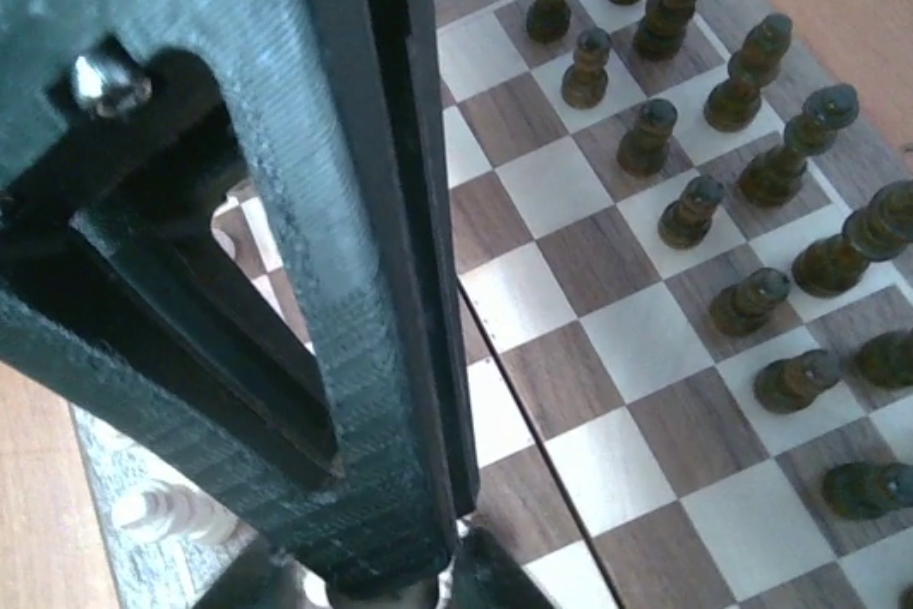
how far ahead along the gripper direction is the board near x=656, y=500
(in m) About 0.085 metres along the axis.
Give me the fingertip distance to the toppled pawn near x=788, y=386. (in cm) The fingertips are 14.6 centimetres from the toppled pawn near x=788, y=386.
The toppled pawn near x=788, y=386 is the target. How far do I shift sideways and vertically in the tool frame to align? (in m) In the gripper frame, pointing the fingers straight at the toppled pawn near x=788, y=386 calls for a shift of 0.114 metres right and 0.023 metres down.
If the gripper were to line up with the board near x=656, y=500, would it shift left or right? That's right.
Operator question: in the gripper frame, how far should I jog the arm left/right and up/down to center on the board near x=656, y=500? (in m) The sideways and vertical offset from the gripper's axis to the board near x=656, y=500 is 0.083 metres right and 0.059 metres down.
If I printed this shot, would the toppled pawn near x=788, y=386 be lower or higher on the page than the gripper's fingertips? In the shot, the toppled pawn near x=788, y=386 appears higher than the gripper's fingertips.
